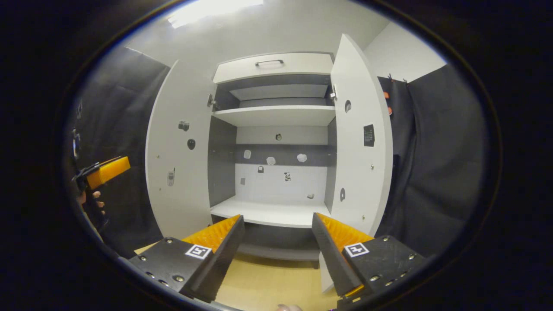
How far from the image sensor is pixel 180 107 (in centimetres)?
33.1

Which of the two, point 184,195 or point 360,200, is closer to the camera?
point 360,200

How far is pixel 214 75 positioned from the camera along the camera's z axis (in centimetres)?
45.8

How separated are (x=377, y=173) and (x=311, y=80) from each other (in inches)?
19.20

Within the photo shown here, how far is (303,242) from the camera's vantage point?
527mm

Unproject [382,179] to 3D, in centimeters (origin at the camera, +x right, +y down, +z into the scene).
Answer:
(14.4, 3.2, 14.8)

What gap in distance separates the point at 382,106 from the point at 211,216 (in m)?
0.69

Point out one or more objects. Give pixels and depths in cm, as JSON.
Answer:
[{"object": "dark handle", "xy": [269, 61], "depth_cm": 43.2}, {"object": "shoe cabinet", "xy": [276, 114], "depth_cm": 51.2}]

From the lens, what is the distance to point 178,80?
28.2 cm

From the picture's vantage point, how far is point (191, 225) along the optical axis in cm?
38.4

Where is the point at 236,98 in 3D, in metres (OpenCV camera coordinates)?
(-0.232, -0.386, 0.692)

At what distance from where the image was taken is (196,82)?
36.9 cm

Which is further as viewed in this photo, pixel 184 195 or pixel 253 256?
pixel 253 256

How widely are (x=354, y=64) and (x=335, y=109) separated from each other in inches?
8.99

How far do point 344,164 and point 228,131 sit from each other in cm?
57.5

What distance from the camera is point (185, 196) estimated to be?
0.38 meters

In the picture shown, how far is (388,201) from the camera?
2.185 feet

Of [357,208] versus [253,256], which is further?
[253,256]
